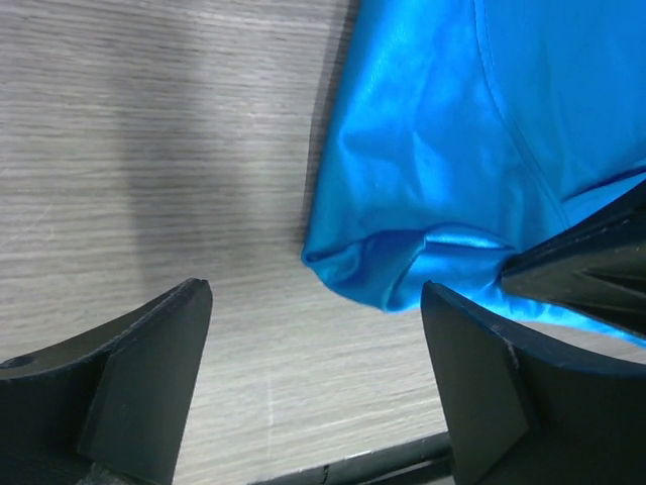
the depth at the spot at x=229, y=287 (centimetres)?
17.1 cm.
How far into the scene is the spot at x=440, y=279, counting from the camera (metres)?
0.191 m.
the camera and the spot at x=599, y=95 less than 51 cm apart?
Yes.
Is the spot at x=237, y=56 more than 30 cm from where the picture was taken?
No.
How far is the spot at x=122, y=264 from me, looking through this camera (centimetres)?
15.2 cm.
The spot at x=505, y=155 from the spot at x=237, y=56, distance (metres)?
0.137 m.
